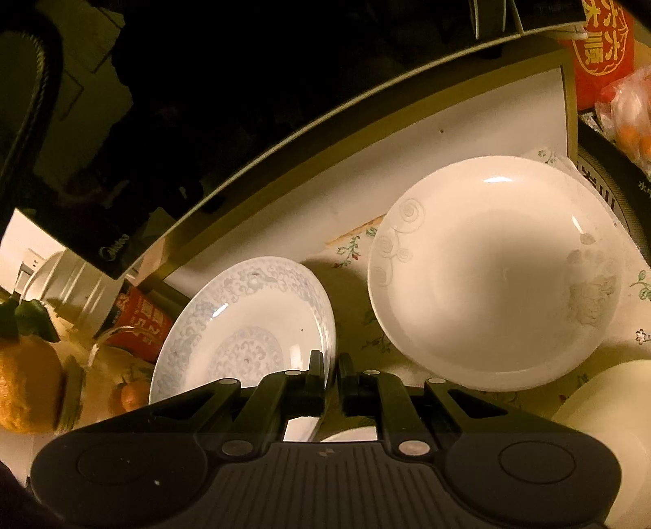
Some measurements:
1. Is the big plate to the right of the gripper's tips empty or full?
It is empty.
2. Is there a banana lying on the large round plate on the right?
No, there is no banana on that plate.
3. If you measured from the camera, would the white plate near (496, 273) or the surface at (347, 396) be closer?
the surface at (347, 396)
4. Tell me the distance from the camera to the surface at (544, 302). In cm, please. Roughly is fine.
around 15 cm
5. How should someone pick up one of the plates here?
Gently, by the rim
